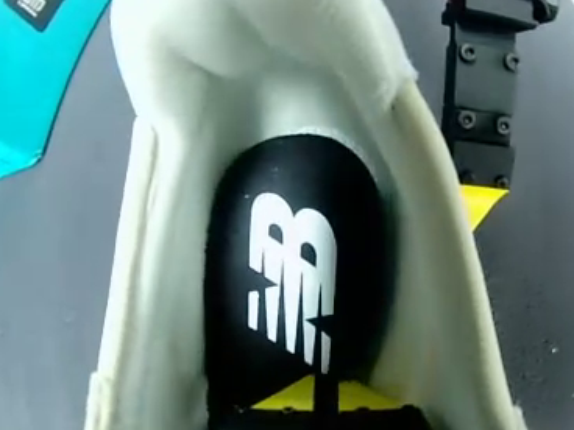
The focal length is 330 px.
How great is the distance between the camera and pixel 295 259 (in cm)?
10.6

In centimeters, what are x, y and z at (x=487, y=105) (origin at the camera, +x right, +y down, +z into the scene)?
(5.7, -3.4, 7.9)

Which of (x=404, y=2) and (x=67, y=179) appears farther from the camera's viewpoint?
(x=67, y=179)

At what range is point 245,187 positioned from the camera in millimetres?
113

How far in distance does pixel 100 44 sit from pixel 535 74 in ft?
1.044

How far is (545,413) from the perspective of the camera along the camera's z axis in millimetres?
95

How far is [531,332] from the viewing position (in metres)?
0.108

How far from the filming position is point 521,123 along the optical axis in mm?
130

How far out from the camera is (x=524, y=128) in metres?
0.130

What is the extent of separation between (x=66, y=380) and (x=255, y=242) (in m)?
0.172

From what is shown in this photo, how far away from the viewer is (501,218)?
0.123 metres

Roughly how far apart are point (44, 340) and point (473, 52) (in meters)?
0.273

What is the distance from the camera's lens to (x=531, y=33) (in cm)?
14.1

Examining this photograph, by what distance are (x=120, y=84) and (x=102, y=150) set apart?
0.051 metres

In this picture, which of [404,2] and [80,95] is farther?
[80,95]

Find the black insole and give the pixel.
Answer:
(292, 203)

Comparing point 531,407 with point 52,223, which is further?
point 52,223

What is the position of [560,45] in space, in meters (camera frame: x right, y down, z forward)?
(0.169, -0.120, 0.135)
